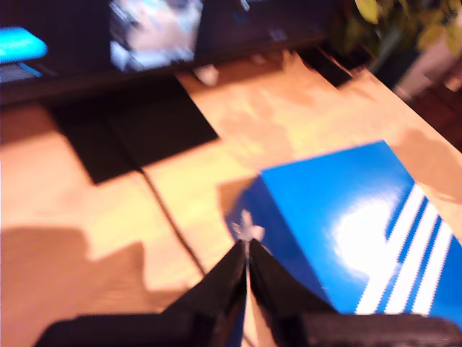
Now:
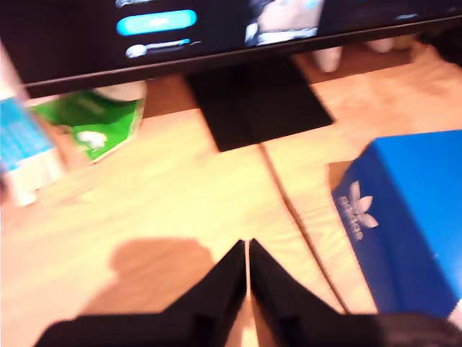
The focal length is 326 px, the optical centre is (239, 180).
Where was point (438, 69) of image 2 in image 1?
[305, 78]
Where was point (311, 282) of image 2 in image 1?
hidden
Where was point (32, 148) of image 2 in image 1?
out of view
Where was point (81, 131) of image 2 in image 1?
out of view
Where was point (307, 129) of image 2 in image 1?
[193, 149]
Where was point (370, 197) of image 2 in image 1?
[263, 229]
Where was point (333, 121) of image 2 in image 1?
[219, 138]
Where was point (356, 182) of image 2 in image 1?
[248, 210]
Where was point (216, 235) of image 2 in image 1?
[103, 291]
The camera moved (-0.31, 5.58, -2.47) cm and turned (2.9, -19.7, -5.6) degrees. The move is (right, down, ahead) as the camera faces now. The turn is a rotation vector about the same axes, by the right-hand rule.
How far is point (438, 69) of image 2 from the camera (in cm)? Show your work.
In image 1: (305, 78)
Lens distortion: small
Without the rotation = (305, 78) rotated by (-2.9, 19.7, 5.6) degrees = (445, 96)
Parallax in y = 96 - 69 = 27 px
Pixels from centre = 96 - 180 = -84 px
Depth = (focal length × move down - pixels from centre × move ahead) / parallax = (326 × 5.58 - (-84) × (-2.47)) / 27 = (1819.08 - 207.48) / 27 = 1611.6 / 27 = 59.7 cm
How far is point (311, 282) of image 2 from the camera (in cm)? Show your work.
In image 1: hidden, so can't triangulate
Estimated depth ≈ 34.9 cm
